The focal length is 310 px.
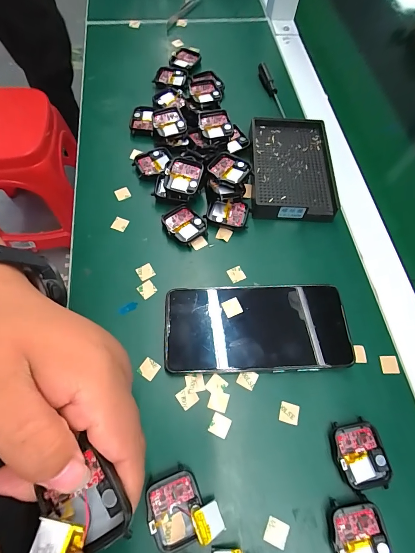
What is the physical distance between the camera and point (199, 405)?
0.26 meters

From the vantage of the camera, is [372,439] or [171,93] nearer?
[372,439]

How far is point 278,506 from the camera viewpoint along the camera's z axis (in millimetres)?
232

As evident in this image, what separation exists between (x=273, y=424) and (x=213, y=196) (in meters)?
0.23

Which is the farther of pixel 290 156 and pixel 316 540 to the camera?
pixel 290 156

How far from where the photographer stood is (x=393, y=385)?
0.895ft

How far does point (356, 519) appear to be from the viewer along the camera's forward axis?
223 millimetres

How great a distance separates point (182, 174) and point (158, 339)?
0.582ft

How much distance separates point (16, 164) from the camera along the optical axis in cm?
78.1

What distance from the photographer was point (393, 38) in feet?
4.43

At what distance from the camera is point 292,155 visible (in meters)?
0.37

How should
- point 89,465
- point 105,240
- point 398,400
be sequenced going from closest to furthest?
point 89,465, point 398,400, point 105,240

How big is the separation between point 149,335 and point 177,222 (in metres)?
0.12

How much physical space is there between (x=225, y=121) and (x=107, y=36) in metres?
0.31

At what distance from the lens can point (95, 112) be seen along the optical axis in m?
0.42

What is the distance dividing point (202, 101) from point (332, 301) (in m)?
0.29

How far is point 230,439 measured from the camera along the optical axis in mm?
250

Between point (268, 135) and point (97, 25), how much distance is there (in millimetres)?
363

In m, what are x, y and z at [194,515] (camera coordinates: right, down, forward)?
(-0.009, 0.165, 0.215)

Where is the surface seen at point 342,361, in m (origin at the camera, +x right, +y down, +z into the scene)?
(0.116, 0.073, 0.267)

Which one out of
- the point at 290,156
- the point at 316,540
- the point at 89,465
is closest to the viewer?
the point at 89,465

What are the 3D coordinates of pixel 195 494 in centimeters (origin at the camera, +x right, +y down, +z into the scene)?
(-0.9, 15.9, 22.7)

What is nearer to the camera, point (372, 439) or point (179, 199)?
point (372, 439)
